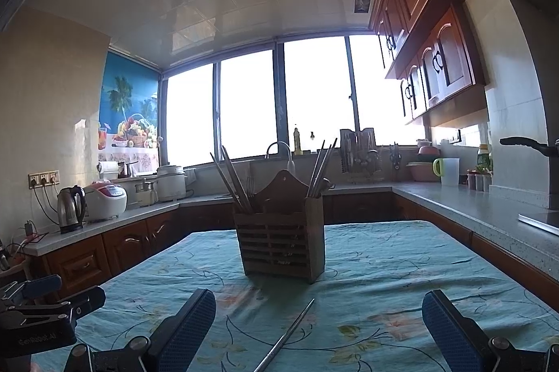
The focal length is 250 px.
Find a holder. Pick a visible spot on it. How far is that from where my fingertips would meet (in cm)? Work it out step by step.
Where the fingertips would meet: at (319, 286), depth: about 12.9 cm
Holder: at (281, 242), depth: about 40.1 cm
Forward = object depth - fingertip depth = 40.1 - 12.9 = 27.2 cm
Right of the fingertips: about -5.8 cm
Down from the fingertips: about 0.2 cm
Total distance = sqrt(forward^2 + right^2 + down^2) = sqrt(27.2^2 + (-5.8)^2 + 0.2^2) = 27.8 cm
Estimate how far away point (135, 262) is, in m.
1.08
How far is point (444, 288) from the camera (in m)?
0.32
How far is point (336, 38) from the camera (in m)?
1.92
